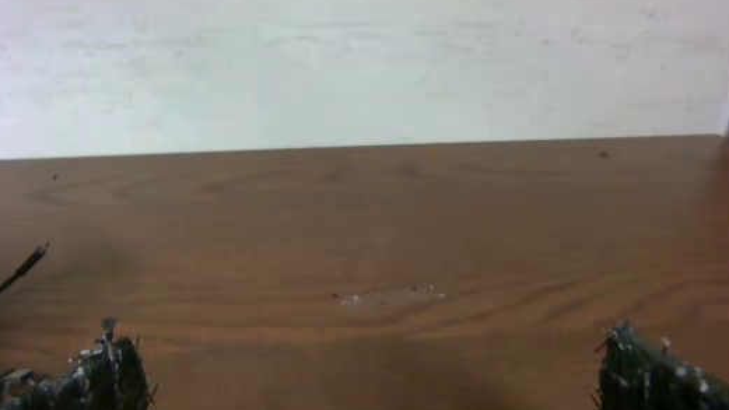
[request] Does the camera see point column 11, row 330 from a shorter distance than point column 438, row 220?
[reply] yes
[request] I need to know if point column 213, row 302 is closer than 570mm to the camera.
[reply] yes
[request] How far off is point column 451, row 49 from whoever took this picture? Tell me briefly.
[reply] Roughly 553mm.
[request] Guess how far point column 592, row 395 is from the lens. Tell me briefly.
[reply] Estimated at 265mm.
